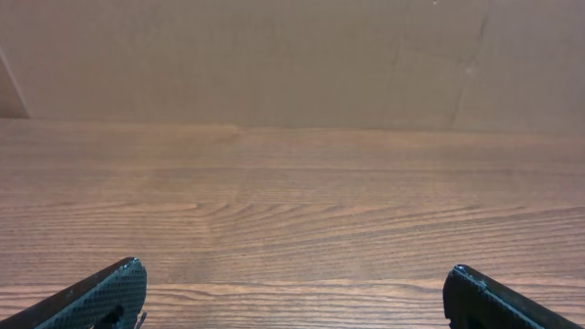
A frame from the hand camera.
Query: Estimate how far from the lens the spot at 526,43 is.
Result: approx. 22.2in
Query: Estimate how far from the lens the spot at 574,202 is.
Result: approx. 17.4in
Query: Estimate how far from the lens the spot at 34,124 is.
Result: approx. 22.6in
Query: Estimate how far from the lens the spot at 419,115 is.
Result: approx. 24.7in
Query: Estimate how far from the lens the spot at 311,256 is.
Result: approx. 13.1in
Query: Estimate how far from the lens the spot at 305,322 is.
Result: approx. 10.5in
